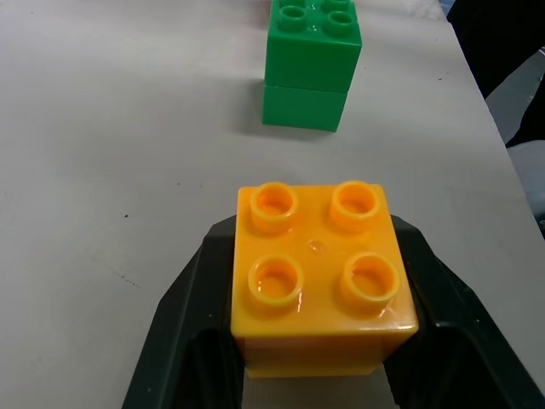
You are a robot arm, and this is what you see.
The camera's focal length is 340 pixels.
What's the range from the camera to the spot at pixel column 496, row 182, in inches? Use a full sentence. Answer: From the viewpoint of this photo, the spot at pixel column 496, row 182 is 5.1 inches away.
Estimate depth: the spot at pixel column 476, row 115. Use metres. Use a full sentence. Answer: The spot at pixel column 476, row 115 sits 0.153 metres from the camera.
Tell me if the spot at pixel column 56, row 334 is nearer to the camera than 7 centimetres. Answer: No.
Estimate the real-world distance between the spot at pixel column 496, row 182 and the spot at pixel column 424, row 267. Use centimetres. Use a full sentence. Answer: The spot at pixel column 424, row 267 lies at a distance from the spot at pixel column 496, row 182 of about 8.5 centimetres.
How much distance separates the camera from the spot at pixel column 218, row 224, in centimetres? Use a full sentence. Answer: Looking through the camera, the spot at pixel column 218, row 224 is about 8.9 centimetres away.
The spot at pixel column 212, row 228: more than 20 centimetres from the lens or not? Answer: No.
